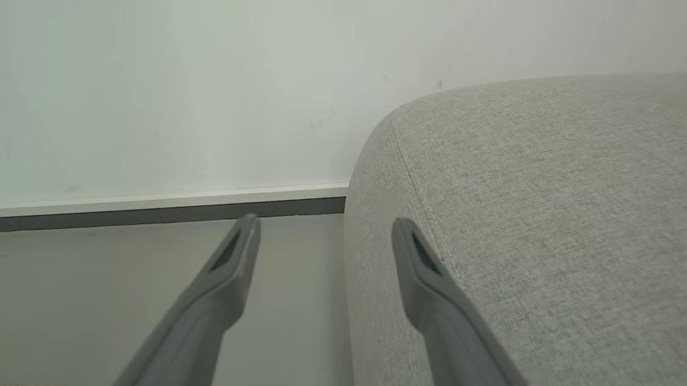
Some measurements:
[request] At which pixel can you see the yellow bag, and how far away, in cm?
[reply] There isn't a yellow bag in this view.
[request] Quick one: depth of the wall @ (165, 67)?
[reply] 50.2cm
